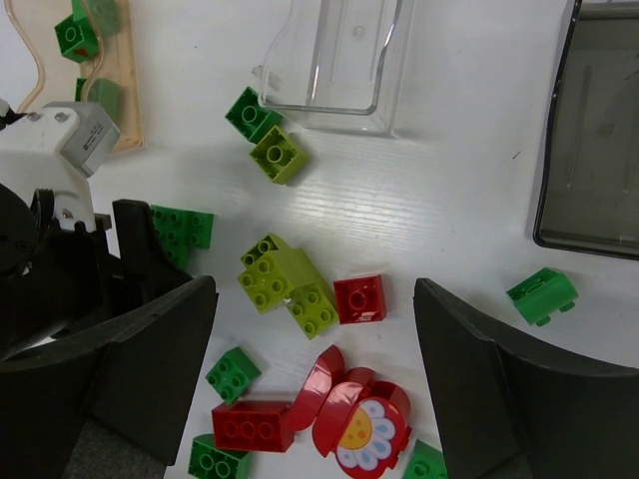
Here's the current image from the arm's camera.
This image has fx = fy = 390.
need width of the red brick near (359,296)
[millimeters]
34 millimeters
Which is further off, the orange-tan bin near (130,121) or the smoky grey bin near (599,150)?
the orange-tan bin
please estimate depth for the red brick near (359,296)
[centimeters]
28.3 centimeters
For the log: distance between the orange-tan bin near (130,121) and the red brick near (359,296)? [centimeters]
27.4 centimeters
